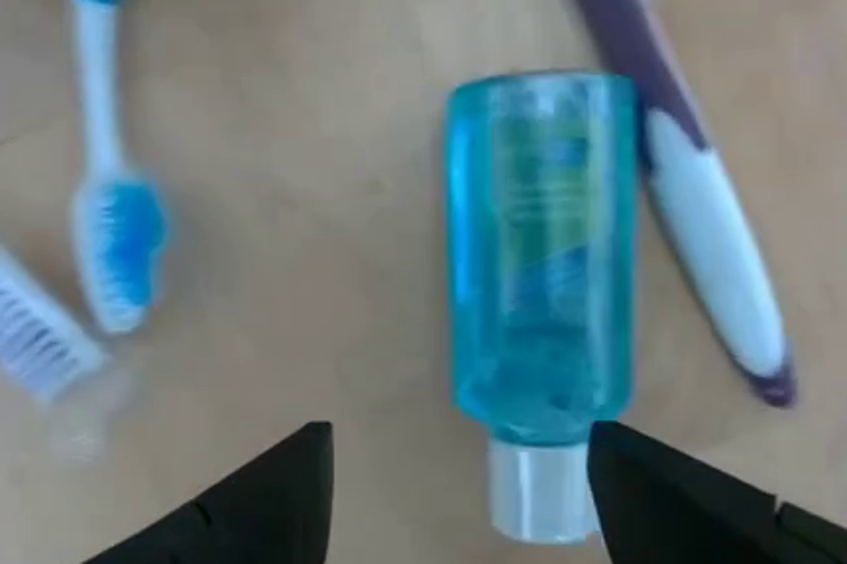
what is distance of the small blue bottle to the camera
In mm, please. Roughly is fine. 117
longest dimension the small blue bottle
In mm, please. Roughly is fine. 91
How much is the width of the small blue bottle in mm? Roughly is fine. 36
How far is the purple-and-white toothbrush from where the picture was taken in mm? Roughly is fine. 128
